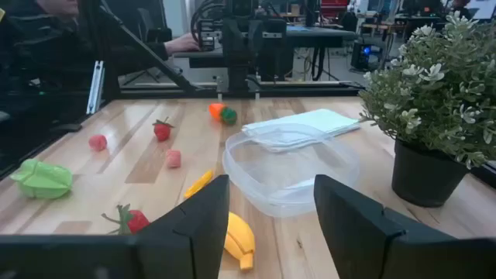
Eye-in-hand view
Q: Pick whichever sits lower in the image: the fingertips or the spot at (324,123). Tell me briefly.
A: In the image, the fingertips appear lower than the spot at (324,123).
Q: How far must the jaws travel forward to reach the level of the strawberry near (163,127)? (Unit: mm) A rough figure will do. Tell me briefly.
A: About 366 mm along the axis.
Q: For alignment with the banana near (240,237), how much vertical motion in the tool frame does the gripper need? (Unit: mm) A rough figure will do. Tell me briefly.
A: 119 mm down relative to the gripper axis.
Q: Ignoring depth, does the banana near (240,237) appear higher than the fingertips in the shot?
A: No.
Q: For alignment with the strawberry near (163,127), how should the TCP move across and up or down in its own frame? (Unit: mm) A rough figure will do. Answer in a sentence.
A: To line the gripper up with the strawberry near (163,127) in its own frame, it should move 175 mm to the left and 87 mm down.
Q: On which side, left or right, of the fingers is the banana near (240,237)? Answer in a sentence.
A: I'm going with left.
